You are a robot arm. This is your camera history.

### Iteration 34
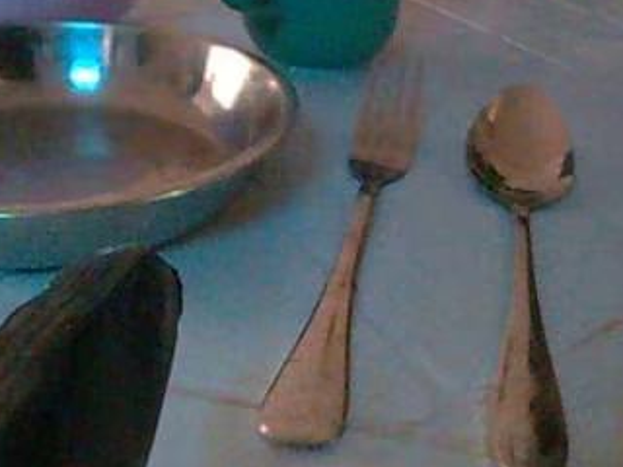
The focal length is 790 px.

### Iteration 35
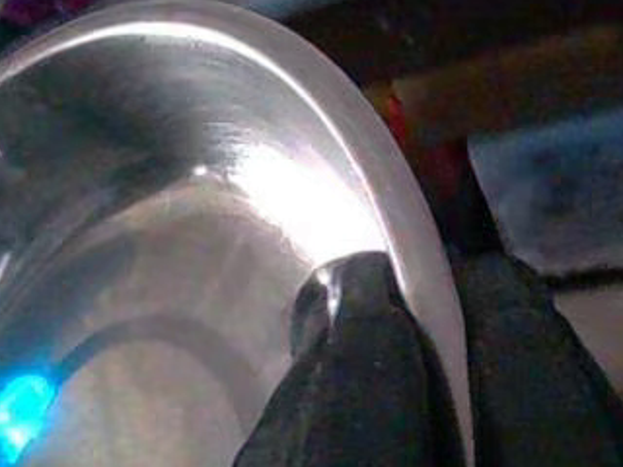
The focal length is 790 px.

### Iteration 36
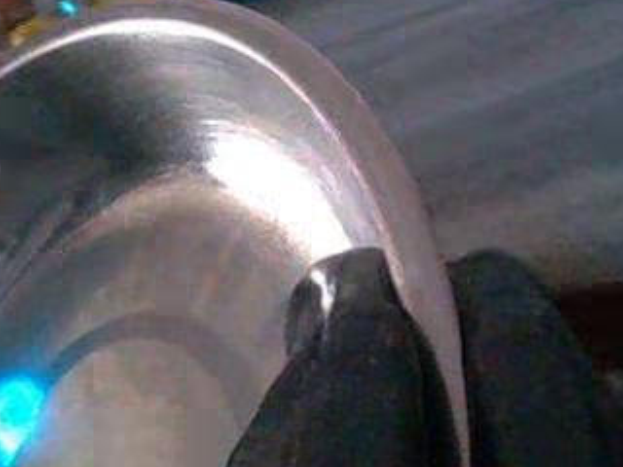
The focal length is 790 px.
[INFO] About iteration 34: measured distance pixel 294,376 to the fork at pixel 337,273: 4.4 cm
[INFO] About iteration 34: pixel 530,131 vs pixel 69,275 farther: pixel 530,131
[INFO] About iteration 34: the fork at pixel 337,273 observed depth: 20.9 cm
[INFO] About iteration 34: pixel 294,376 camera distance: 17.2 cm
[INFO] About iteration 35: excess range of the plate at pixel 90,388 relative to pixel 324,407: 9.6 cm
